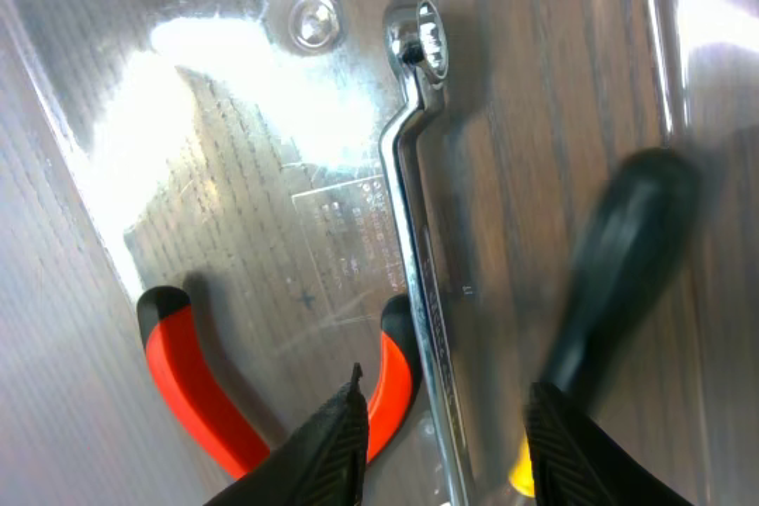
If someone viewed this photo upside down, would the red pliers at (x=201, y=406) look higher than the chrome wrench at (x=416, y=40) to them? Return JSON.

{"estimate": "yes"}

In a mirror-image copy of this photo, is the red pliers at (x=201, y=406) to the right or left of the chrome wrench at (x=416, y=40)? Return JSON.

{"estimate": "right"}

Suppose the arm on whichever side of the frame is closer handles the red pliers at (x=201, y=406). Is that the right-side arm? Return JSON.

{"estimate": "no"}

